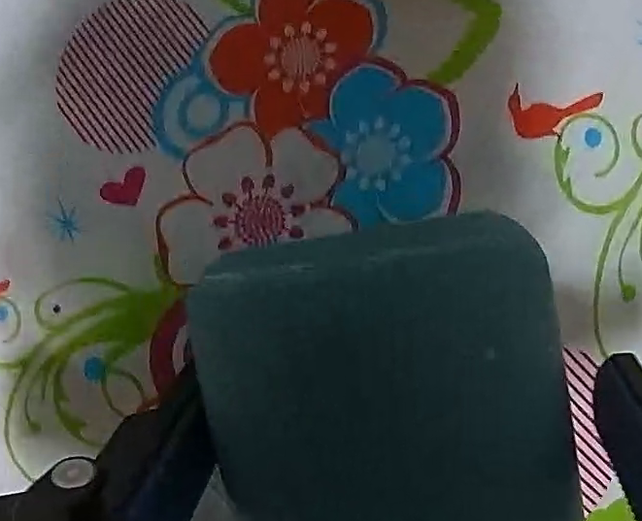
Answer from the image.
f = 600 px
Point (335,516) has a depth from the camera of 9.0 cm.
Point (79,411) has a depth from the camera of 12.2 cm.
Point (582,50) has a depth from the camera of 14.6 cm.
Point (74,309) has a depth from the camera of 12.2 cm.
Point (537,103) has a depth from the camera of 14.3 cm.
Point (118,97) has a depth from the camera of 12.4 cm.
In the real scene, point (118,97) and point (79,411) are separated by 6.9 cm, point to point.
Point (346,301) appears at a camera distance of 8.9 cm.
